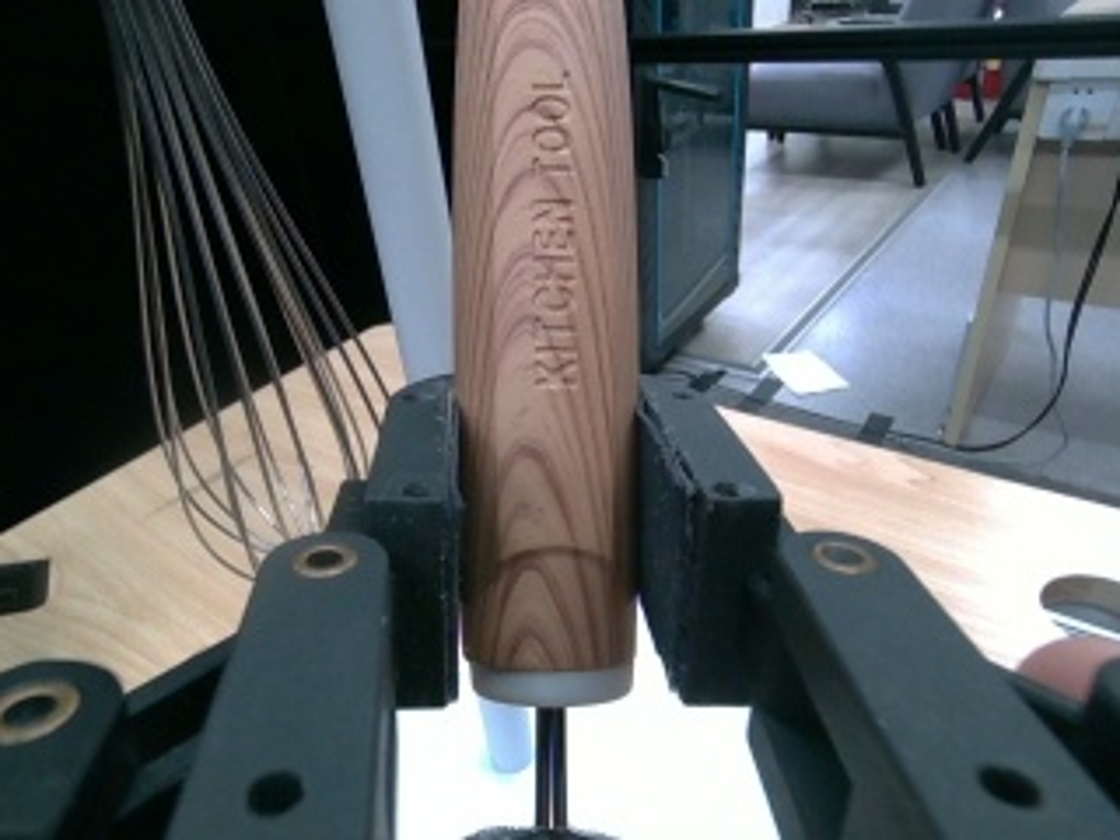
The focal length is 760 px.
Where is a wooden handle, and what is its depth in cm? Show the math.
Pixel: (544, 152)
Edge pixels: (456, 353), (635, 353)
Span in the image = 635 - 456 = 179 px
Actual span ≈ 2.3 cm
Depth = focal length × actual span / span in the image = 760 × 2.3 / 179 = 9.8 cm
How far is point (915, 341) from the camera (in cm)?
190.5
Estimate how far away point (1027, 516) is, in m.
0.400
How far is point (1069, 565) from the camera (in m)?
0.367
